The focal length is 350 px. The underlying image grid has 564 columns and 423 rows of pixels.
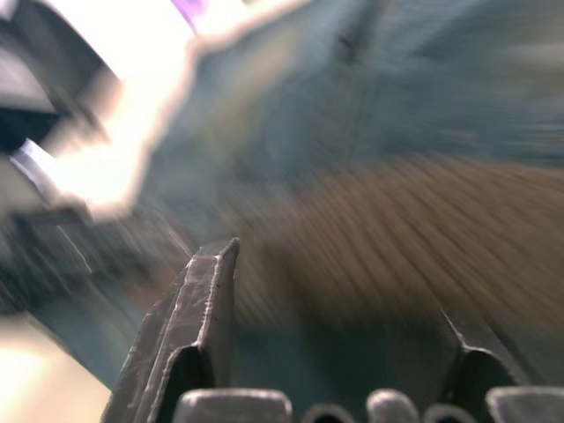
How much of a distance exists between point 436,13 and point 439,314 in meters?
0.22

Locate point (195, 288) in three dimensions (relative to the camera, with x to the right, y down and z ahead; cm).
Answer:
(-1.6, 1.5, 6.4)

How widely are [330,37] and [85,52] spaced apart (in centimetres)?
74.8

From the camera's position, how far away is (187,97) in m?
0.42

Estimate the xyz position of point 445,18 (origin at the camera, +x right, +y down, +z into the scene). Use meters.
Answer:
(0.102, -0.119, 0.211)

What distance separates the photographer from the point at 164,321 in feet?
0.19

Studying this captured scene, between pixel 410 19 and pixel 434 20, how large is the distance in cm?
2.1

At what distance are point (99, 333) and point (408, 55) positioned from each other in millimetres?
221

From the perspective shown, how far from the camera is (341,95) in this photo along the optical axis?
0.23 m

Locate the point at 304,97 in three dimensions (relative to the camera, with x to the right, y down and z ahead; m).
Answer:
(0.017, -0.083, 0.252)

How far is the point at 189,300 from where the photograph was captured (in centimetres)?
6.2

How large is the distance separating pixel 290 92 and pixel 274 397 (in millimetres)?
253

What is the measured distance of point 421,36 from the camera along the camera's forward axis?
8.45 inches

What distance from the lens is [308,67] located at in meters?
0.28

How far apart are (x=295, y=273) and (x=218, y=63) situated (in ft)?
1.30

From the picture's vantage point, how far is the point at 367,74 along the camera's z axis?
0.22 m

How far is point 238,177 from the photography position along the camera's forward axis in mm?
168

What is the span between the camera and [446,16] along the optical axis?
0.694ft
